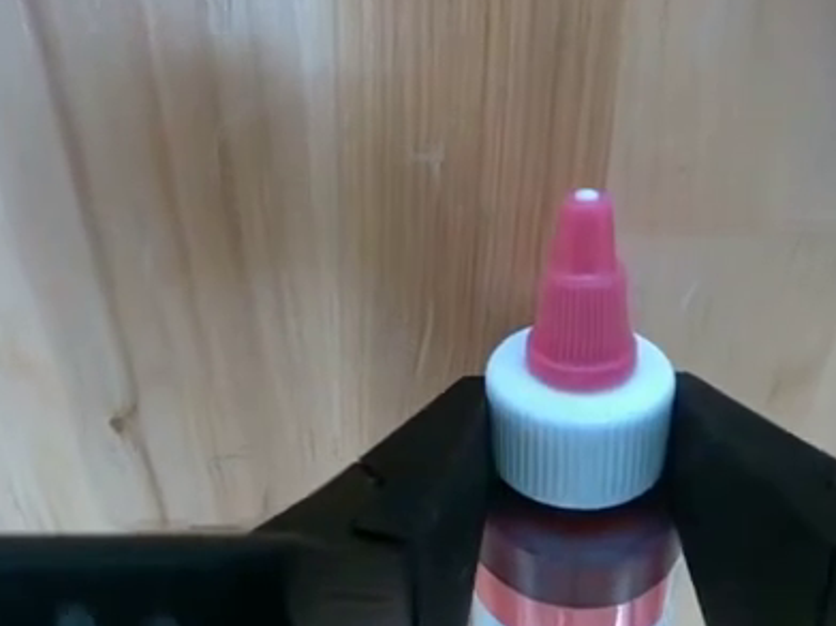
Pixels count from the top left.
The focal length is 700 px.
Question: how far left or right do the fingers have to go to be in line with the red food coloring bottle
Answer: 0.004 m left.

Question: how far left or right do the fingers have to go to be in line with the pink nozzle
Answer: 0.002 m left.

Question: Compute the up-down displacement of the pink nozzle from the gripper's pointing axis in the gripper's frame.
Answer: 0.025 m up.

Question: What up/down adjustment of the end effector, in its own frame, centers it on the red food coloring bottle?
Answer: 0.013 m down.

